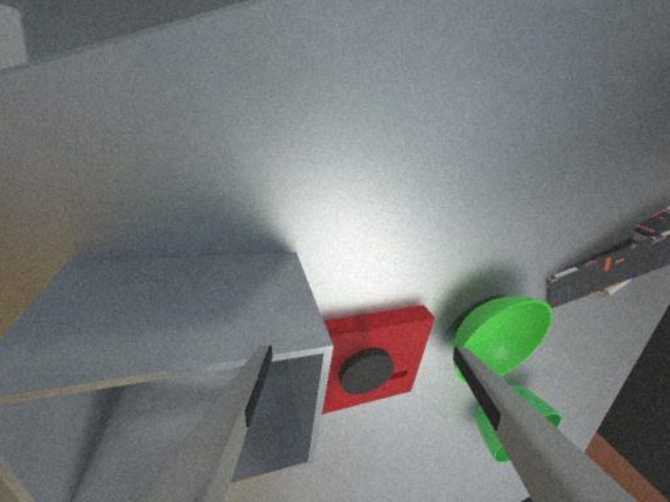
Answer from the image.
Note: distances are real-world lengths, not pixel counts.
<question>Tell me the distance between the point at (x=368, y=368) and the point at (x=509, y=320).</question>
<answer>Roughly 184 mm</answer>
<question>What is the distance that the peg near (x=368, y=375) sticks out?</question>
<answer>Roughly 9 mm</answer>
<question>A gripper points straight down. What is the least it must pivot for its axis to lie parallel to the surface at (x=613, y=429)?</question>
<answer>Roughly 0 degrees</answer>
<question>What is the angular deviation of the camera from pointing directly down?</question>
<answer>Roughly 35 degrees</answer>
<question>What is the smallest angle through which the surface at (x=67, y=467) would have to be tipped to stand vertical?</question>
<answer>Roughly 0 degrees</answer>
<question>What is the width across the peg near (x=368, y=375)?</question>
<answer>Roughly 51 mm</answer>
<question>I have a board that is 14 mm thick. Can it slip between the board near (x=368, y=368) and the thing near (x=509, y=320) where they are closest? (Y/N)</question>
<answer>Y</answer>
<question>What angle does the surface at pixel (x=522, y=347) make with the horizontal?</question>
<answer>Roughly 63 degrees</answer>
